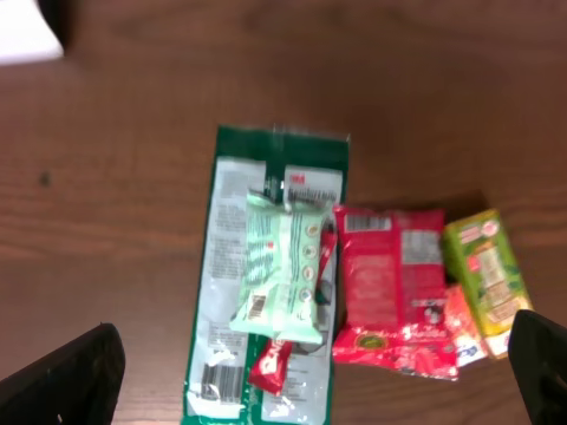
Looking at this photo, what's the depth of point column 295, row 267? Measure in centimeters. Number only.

34.2

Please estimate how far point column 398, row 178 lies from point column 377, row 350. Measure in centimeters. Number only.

17.8

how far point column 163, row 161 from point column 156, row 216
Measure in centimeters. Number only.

5.8

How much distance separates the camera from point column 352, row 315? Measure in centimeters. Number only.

34.4

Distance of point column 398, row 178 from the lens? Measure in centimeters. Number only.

40.7

